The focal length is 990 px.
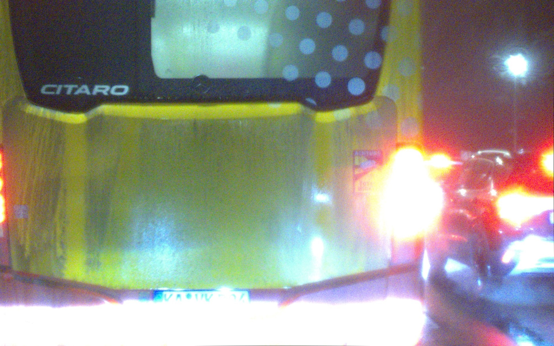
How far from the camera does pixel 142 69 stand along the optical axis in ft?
17.6

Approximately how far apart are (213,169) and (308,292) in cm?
85

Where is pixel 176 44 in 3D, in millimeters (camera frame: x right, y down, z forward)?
(-534, -672, 5343)

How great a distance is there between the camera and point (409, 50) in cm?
540

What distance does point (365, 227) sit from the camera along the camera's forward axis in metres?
5.40

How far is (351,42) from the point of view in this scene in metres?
5.41

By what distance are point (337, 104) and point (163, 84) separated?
95cm

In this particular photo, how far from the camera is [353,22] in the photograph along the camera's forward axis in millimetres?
5394

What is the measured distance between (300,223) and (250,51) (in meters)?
0.96

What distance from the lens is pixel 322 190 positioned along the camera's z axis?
5.38m

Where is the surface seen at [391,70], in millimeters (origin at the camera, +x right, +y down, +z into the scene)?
(634, -536, 5388)

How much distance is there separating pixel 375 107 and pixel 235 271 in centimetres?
117

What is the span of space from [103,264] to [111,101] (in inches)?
34.6

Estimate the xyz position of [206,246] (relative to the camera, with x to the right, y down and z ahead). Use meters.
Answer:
(-0.37, 0.41, 5.36)

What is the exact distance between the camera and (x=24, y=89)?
17.7 feet

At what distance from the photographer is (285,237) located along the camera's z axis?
5.35 metres

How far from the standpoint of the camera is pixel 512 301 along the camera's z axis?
1003cm

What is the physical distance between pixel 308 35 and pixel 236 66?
43 centimetres
